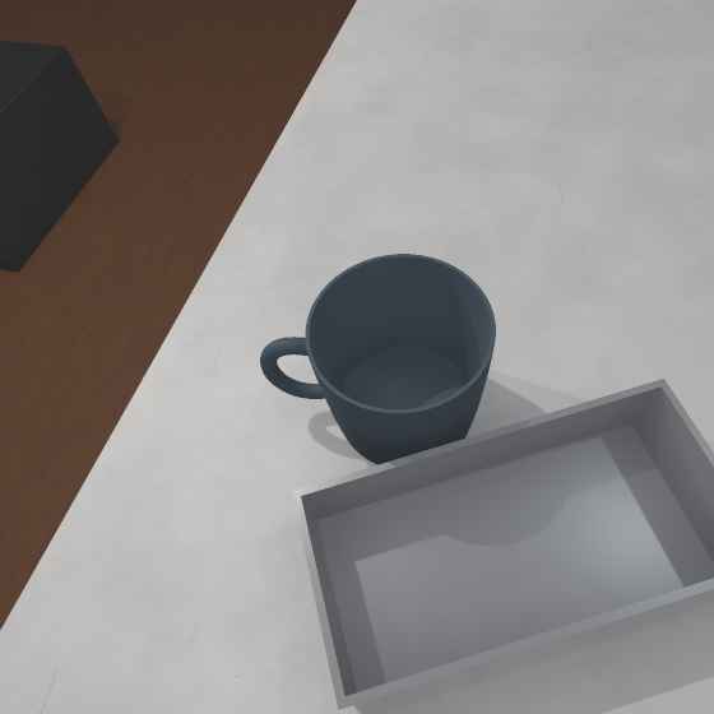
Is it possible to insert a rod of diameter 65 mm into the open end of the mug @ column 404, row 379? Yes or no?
yes
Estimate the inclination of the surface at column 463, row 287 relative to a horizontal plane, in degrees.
89
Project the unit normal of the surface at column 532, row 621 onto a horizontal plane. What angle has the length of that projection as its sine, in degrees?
0
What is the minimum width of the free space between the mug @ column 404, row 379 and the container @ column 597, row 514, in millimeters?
5
